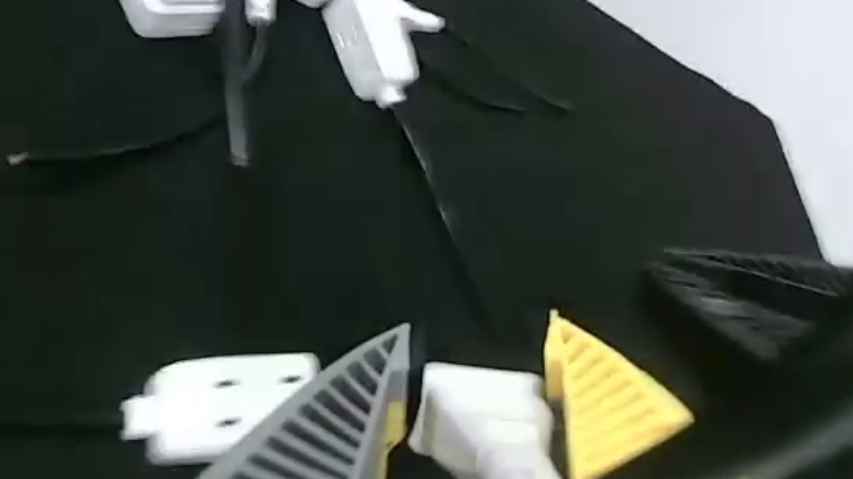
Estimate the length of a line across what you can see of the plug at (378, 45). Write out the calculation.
True size: about 4.9 cm
Edge pixels: (322, 15), (417, 67)
Apparent size = sqrt((417 - 322)^2 + (67 - 15)^2) = 108 px
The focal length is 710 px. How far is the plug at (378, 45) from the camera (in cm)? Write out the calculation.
Depth = focal length * true size / apparent size = 710 * 4.9 / 108 = 32.2 cm
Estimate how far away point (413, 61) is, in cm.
35.6
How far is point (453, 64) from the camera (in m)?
0.375
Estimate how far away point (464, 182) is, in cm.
34.6
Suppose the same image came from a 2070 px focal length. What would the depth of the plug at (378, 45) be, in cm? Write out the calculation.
Depth = focal length * true size / apparent size = 2070 * 4.9 / 108 = 93.9 cm
